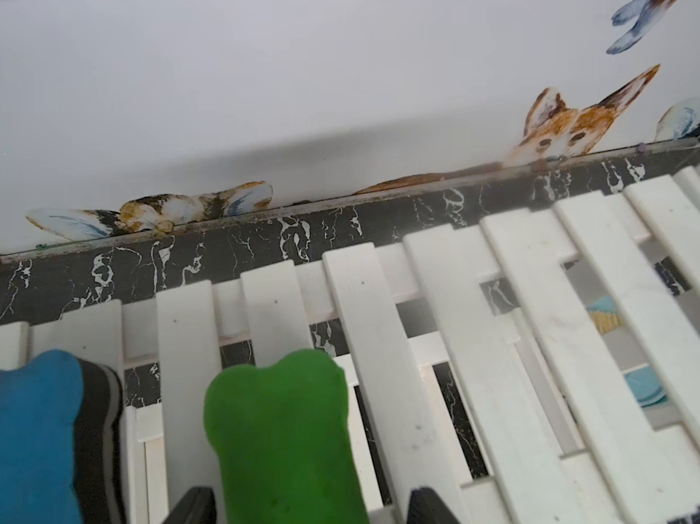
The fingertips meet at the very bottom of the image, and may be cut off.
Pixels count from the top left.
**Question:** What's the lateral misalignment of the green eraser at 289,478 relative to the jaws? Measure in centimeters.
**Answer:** left: 0.6

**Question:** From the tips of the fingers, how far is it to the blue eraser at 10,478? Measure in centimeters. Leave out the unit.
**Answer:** 7.3

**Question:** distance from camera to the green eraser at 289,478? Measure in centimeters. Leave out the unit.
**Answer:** 8.4

